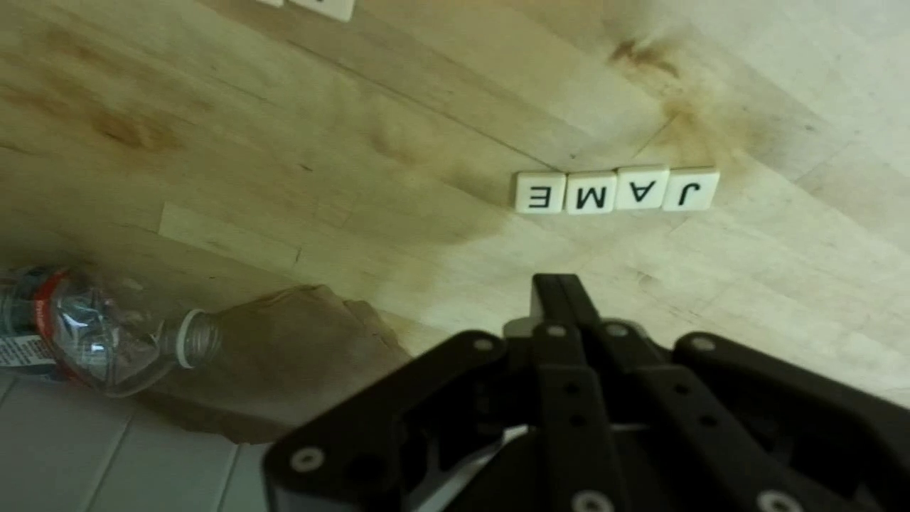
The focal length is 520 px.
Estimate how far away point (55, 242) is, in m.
0.241
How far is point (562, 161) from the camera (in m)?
0.195
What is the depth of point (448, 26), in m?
0.159
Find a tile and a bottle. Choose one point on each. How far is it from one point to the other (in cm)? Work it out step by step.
Tile: at (643, 180), depth ≈ 19.5 cm
Bottle: at (96, 331), depth ≈ 23.0 cm
Gap in the image plane ≈ 23.7 cm
Depth gap = 23.0 - 19.5 = 3.5 cm
Straight-line distance = √(gap in the image plane² + depth gap²) = √(23.7² + 3.5²) = 24.0 cm
